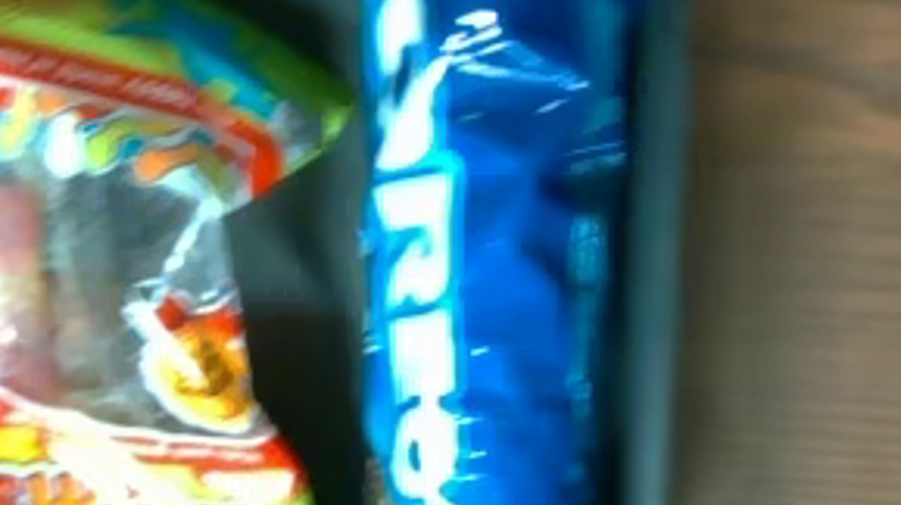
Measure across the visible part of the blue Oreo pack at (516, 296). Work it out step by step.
Actual span ≈ 4.0 cm
Opposite edges: (370, 289), (606, 301)
Apparent span = √((606 − 370)² + (301 − 289)²) = 236 px
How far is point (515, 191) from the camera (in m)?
0.156
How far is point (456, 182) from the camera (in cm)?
16.0
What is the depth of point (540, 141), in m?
0.154
